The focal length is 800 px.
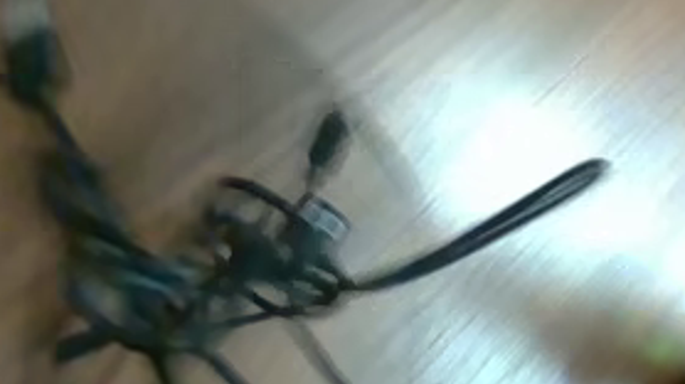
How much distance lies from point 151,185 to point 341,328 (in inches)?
4.46

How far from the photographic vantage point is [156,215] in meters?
0.323

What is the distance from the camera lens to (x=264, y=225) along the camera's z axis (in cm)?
34.8

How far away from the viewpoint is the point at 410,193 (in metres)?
0.387

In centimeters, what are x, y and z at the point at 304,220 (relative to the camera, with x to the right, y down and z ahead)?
(-1.7, 1.3, 35.8)

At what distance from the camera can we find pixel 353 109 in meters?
0.365

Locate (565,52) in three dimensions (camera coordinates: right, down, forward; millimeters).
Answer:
(122, -76, 433)

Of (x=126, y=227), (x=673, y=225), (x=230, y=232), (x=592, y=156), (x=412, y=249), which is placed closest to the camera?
(x=126, y=227)

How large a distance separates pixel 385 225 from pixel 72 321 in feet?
0.483

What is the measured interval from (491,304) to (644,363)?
14.1cm

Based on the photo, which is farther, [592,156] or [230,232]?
[592,156]

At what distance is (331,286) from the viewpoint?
1.212ft

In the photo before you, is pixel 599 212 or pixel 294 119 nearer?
pixel 294 119

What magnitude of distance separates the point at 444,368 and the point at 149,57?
0.701 ft

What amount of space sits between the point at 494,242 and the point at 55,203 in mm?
221

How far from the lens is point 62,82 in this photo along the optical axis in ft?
0.982

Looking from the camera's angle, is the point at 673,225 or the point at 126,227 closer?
the point at 126,227

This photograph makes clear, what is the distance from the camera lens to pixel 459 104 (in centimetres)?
39.7

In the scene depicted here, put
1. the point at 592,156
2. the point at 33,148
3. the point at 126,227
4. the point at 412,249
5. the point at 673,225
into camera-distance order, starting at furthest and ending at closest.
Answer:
the point at 673,225 → the point at 592,156 → the point at 412,249 → the point at 126,227 → the point at 33,148

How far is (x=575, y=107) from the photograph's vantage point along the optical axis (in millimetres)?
440

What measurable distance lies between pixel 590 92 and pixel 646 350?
0.566 feet

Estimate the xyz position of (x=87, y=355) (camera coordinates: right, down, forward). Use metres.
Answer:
(-0.099, 0.064, 0.314)

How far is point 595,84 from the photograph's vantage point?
447 mm
